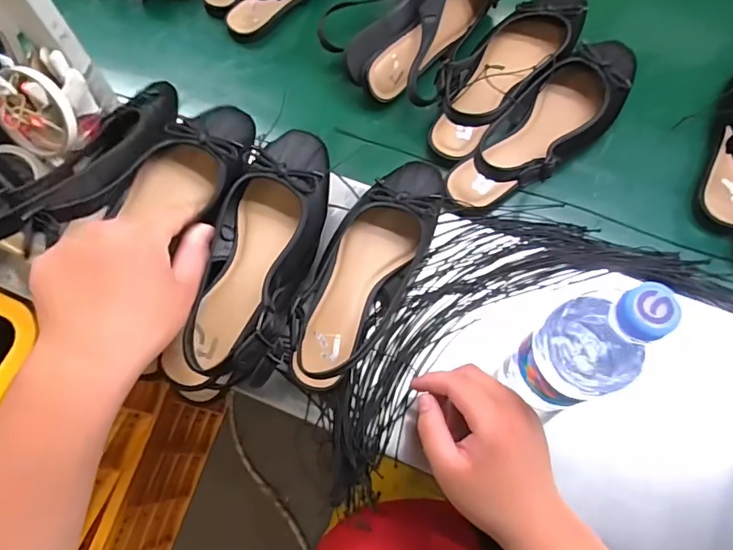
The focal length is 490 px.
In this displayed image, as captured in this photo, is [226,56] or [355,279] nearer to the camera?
[355,279]

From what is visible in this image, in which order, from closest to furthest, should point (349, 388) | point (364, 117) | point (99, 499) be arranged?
point (349, 388) → point (364, 117) → point (99, 499)

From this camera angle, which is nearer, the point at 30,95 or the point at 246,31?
the point at 30,95

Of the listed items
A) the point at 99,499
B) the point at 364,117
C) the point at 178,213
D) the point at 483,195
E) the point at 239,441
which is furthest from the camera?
the point at 239,441

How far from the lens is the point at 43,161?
486 mm

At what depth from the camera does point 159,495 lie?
3.162 ft

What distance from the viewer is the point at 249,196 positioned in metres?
0.459

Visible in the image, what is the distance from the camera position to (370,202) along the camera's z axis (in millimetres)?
471

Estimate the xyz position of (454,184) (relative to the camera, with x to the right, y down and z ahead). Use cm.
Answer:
(9.4, -9.8, 52.9)

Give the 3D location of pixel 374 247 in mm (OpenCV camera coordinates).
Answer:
(8, -27, 483)

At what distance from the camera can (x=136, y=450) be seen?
2.635ft

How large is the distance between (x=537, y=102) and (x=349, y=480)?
0.461 metres

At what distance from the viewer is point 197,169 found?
45.6 centimetres

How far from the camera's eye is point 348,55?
0.558 meters

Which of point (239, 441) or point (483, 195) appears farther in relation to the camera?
point (239, 441)

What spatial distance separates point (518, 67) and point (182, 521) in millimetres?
1125

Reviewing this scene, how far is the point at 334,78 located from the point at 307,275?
0.956 ft

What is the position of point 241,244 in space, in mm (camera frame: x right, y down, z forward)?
(-112, -27, 440)

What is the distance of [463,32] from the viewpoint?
0.613 meters

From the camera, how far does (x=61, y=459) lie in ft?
1.044

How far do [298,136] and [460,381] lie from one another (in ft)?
0.842

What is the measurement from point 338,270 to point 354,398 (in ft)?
0.396

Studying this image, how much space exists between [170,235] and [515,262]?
321mm
